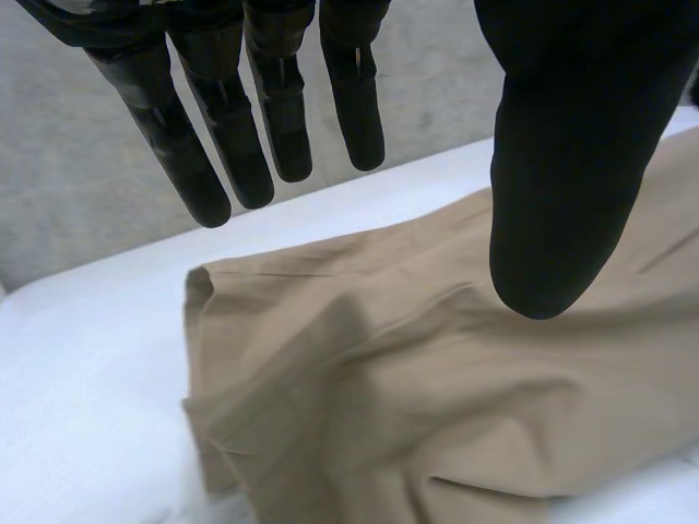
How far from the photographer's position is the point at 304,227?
2.181 feet

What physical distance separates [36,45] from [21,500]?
1.979ft

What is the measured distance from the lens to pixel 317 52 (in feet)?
2.372

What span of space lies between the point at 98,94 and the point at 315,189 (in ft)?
1.219

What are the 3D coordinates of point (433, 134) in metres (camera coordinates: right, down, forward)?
(0.164, -0.260, 0.850)

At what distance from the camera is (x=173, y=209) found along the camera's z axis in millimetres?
733

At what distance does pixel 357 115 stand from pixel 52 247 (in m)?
0.730

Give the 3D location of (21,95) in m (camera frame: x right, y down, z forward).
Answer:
(-0.471, -0.244, 0.609)

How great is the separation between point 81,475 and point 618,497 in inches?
12.69

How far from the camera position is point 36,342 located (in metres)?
0.492

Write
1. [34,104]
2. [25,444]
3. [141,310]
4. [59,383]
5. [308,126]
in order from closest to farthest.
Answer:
[25,444] < [59,383] < [141,310] < [34,104] < [308,126]

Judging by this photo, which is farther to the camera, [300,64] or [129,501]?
[300,64]

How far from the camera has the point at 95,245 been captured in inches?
28.07

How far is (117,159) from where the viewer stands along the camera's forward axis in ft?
2.226

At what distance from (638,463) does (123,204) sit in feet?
2.438

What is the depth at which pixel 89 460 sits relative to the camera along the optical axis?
298mm

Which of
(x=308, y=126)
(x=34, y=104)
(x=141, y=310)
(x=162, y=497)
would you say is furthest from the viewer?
(x=308, y=126)

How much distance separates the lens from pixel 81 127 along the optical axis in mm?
647

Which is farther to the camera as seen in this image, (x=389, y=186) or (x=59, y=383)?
(x=389, y=186)

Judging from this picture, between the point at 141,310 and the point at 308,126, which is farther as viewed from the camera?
the point at 308,126

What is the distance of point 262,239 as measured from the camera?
0.648 metres

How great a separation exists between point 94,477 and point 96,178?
540 mm

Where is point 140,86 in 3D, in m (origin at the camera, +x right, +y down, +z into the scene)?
(-0.051, -0.043, 0.103)
